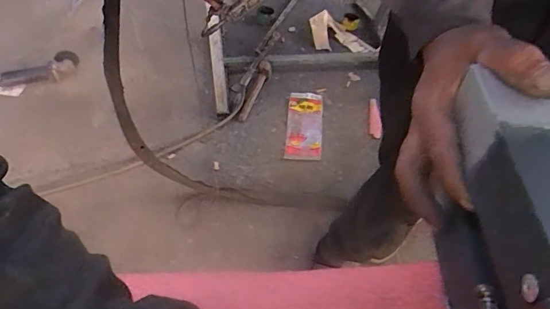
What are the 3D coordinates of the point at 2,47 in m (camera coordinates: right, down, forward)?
(-1.177, -0.459, 1.897)

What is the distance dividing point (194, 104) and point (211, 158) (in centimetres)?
28.6

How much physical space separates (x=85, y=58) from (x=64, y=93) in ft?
0.559

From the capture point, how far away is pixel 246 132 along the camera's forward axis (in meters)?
1.616

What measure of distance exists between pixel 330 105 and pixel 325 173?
0.353 meters

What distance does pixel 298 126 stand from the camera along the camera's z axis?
1650 millimetres

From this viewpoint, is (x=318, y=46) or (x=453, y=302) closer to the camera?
(x=453, y=302)

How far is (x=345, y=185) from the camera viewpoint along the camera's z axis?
1433 millimetres

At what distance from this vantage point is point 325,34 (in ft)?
6.458

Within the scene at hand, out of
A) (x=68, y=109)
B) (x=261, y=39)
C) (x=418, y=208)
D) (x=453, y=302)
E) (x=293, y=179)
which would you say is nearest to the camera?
(x=453, y=302)

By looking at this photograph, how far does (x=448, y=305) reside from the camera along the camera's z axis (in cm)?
31.6

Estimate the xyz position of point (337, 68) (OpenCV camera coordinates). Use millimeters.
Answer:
(262, -358, 1836)

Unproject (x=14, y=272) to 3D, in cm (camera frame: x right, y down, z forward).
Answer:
(-13.4, 6.1, 22.6)

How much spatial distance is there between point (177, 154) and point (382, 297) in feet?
4.184

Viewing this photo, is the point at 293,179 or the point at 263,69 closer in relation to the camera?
the point at 293,179

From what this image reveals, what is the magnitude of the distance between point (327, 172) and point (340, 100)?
383mm

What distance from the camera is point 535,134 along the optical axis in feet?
0.869

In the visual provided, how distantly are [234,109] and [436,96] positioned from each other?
1.331 m

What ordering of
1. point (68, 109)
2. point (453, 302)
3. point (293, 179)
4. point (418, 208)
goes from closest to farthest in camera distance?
point (453, 302)
point (418, 208)
point (293, 179)
point (68, 109)

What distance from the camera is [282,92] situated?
1.782 metres

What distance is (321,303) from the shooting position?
1.019 ft

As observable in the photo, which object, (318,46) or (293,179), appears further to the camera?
(318,46)

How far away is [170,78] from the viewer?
5.822 ft
